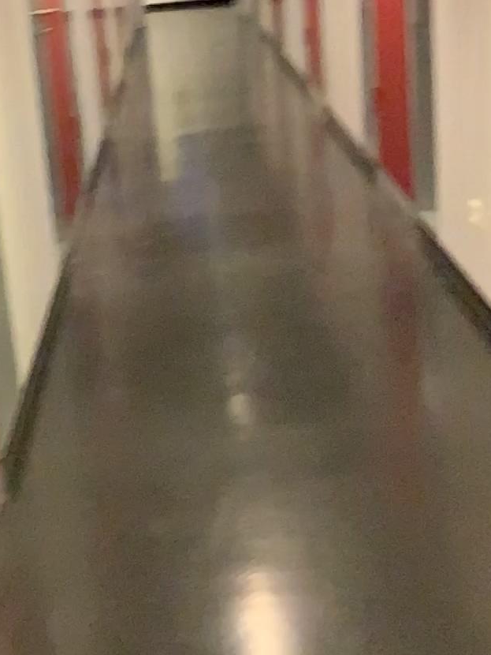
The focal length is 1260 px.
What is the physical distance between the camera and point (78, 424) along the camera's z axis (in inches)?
143

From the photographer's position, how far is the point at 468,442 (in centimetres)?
334

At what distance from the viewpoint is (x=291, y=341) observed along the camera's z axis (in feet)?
13.6

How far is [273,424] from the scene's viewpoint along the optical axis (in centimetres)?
354

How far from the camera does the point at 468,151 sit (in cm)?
435

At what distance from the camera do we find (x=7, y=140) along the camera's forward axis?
3841 millimetres

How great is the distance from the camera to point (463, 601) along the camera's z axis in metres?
2.62

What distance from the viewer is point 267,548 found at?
2881 millimetres

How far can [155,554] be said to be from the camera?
288cm
